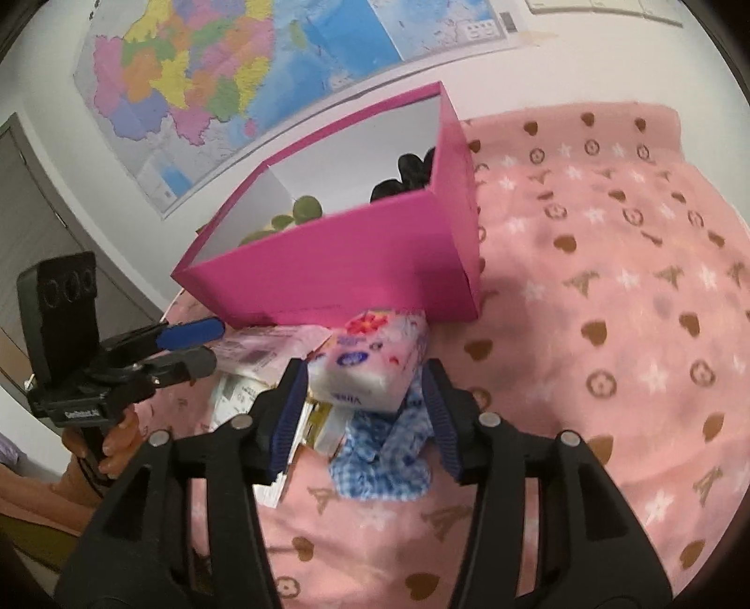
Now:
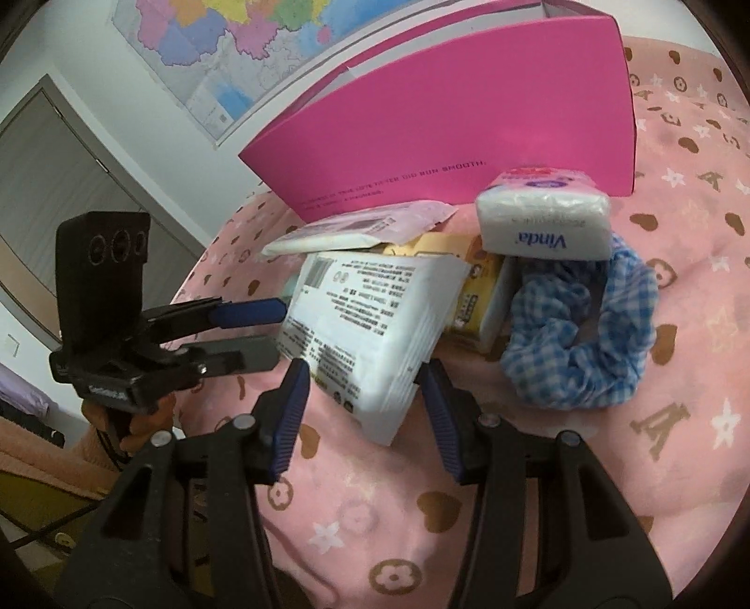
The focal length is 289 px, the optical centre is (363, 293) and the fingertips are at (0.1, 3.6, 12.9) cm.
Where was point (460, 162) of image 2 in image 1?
[326, 305]
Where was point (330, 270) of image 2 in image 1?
[236, 389]
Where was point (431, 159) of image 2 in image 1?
[305, 301]
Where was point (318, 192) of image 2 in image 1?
[234, 311]
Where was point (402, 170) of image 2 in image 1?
[288, 307]
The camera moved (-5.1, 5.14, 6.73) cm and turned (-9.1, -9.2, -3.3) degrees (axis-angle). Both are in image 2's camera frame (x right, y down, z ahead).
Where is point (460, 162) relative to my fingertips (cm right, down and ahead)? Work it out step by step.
Match in image 1: (326, 305)
Lens distortion: too large to triangulate
Estimated depth: about 15.4 cm
Right of the camera: about 5.8 cm
Down from the camera: about -7.9 cm
From the fingertips = (right, down, depth) - fingertips = (5.8, -7.9, 15.4) - (0.1, 3.6, 12.9) = (5.7, -11.5, 2.5) cm
Is that point where the fingertips would close? no
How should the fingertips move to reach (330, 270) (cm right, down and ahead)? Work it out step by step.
Match in image 1: (236, 389)
Lens distortion: too large to triangulate
Estimated depth: about 16.5 cm
Right of the camera = (x - centre x) * depth / focal length = (330 - 363) * 16.5 / 289 = -1.9 cm
Down from the camera = (y - centre y) * depth / focal length = (270 - 293) * 16.5 / 289 = -1.3 cm
From the fingertips = (right, down, depth) - fingertips = (-1.9, -1.3, 16.5) - (0.1, 3.6, 12.9) = (-2.0, -4.9, 3.6) cm
Is that point where the fingertips would close? no
